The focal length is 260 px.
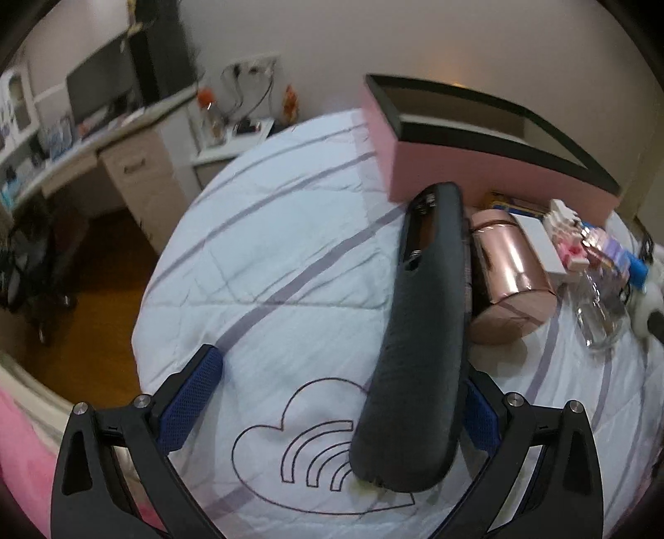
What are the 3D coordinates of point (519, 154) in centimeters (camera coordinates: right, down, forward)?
(14.1, -8.6, 13.0)

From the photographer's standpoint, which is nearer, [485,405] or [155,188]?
[485,405]

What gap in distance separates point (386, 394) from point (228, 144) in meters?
1.105

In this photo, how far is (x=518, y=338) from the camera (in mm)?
94

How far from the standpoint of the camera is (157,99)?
2.146 ft

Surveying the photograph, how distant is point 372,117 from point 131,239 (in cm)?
167.6

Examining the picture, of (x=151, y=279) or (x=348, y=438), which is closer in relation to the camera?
(x=348, y=438)

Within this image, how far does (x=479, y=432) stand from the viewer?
6.3 centimetres

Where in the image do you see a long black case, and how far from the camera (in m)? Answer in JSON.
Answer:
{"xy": [419, 332], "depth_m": 0.078}

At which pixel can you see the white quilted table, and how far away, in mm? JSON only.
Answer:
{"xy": [270, 257], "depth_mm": 136}

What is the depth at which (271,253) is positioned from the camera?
0.138 meters

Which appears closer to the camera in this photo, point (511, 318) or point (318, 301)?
point (511, 318)

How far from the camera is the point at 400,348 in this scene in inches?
3.16

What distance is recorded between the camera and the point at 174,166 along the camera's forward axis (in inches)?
28.96

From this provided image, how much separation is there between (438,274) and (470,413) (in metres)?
0.054

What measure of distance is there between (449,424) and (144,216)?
1.168m

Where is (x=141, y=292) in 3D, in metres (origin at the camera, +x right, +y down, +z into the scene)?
(-0.904, 0.094, 1.018)

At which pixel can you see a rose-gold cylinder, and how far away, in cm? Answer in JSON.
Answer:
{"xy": [513, 273], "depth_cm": 7.9}

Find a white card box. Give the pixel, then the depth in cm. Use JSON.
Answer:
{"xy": [540, 244], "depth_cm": 11.3}

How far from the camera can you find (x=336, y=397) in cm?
8.9

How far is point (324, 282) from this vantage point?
12.4 cm
